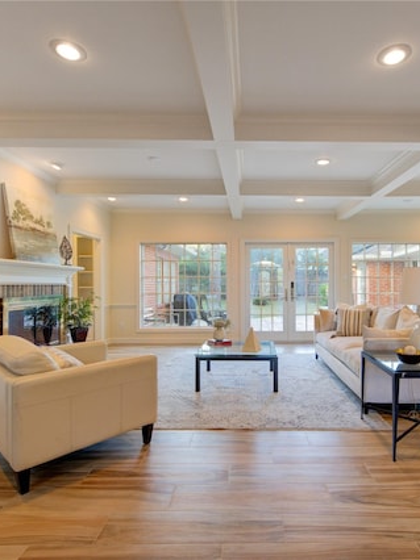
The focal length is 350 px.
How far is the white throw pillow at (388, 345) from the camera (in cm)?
299.0
